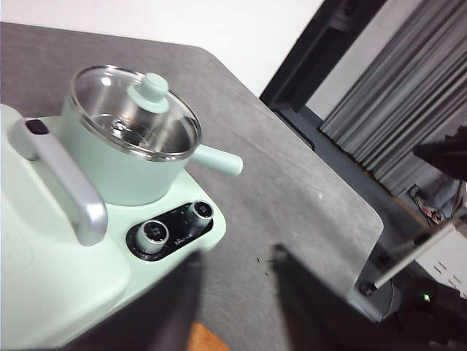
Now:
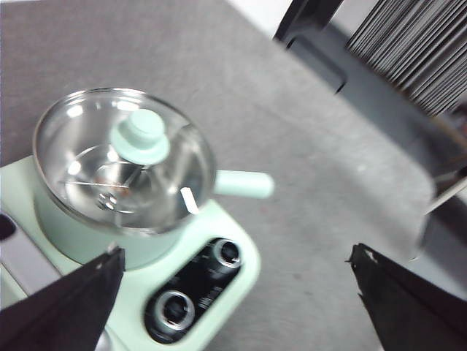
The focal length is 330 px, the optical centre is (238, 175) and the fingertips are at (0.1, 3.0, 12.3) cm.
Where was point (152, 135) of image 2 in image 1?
[160, 88]
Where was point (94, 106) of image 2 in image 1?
[117, 83]
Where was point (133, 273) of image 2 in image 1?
[124, 208]
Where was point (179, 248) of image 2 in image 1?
[162, 202]
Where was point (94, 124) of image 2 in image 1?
[114, 97]
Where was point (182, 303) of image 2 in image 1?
[162, 230]
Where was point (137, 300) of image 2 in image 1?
[124, 226]
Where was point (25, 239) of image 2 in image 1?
[55, 139]
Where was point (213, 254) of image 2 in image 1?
[190, 209]
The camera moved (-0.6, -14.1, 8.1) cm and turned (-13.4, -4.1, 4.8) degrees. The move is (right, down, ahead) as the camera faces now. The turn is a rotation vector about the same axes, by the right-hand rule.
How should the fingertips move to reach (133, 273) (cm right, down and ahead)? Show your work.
Same point in image 1: (124, 208)
Lens distortion: small
With the camera's turn undone = (124, 208) rotated by (13.4, 4.1, -4.8) degrees = (150, 139)
Disparity in y = 139 − 273 = -134 px
Pixels from centre = 139 − 175 = -36 px
Depth = (focal length × move down − pixels from centre × move ahead) / disparity = (330 × (-14.1) − (-36) × 8.1) / (-134) = (-4653 − (-291.6)) / (-134) = -4361.4 / (-134) = 32.5 cm
Right of the camera = (x − centre x) × depth / focal length = (133 − 238) × 32.5 / 330 = -10.3 cm
Down from the camera = (y − centre y) × depth / focal length = (273 − 175) × 32.5 / 330 = 9.7 cm
From the fingertips = (right, down, depth) − fingertips = (-10.3, 9.7, 32.5) − (0.1, 3.0, 12.3) = (-10.4, 6.7, 20.2) cm
Is that point where the fingertips would close? no
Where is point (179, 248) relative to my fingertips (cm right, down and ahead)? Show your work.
Same point in image 1: (162, 202)
Lens distortion: small
With the camera's turn undone = (162, 202) rotated by (13.4, 4.1, -4.8) degrees = (185, 130)
Disparity in y = 130 − 248 = -118 px
Pixels from centre = 130 − 175 = -45 px
Depth = (focal length × move down − pixels from centre × move ahead) / disparity = (330 × (-14.1) − (-45) × 8.1) / (-118) = (-4653 − (-364.5)) / (-118) = -4288.5 / (-118) = 36.3 cm
Right of the camera = (x − centre x) × depth / focal length = (179 − 238) × 36.3 / 330 = -6.5 cm
Down from the camera = (y − centre y) × depth / focal length = (248 − 175) × 36.3 / 330 = 8.0 cm
From the fingertips = (right, down, depth) − fingertips = (-6.5, 8.0, 36.3) − (0.1, 3.0, 12.3) = (-6.6, 5.0, 24.0) cm
Is that point where the fingertips would close? no
